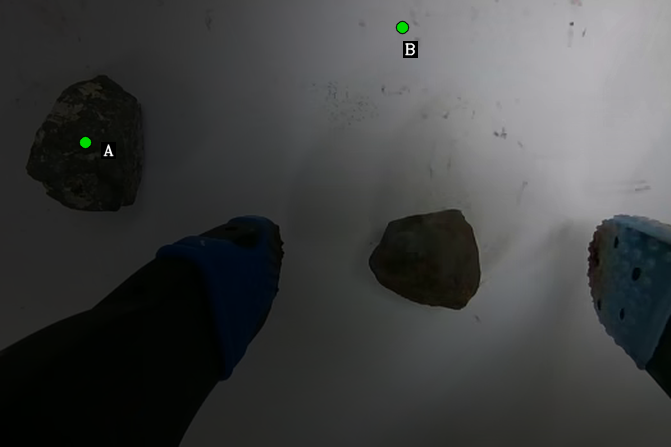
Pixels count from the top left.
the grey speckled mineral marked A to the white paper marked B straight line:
0.068 m
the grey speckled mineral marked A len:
0.029 m
